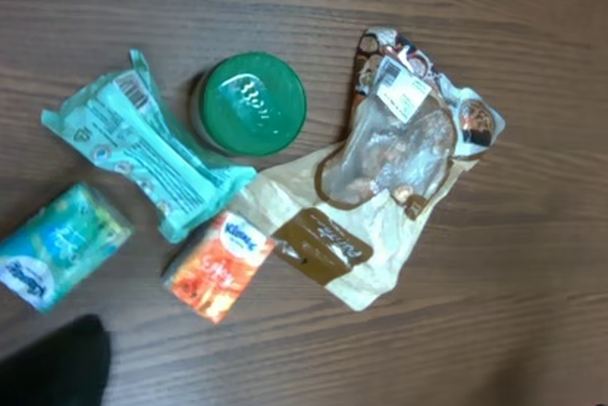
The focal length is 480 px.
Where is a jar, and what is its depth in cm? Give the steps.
Pixel: (250, 105)
Endpoints: (198, 104), (306, 104)
Span in pixels = 306 - 198 = 108 px
Actual span ≈ 6.6 cm
Distance from the camera = focal length × actual span / span in pixels = 480 × 6.6 / 108 = 29.3 cm
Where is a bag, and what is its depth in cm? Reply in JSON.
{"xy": [385, 172], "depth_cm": 40.2}
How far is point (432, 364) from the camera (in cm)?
47.9
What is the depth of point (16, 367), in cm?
6.8
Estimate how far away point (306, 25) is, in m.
0.39
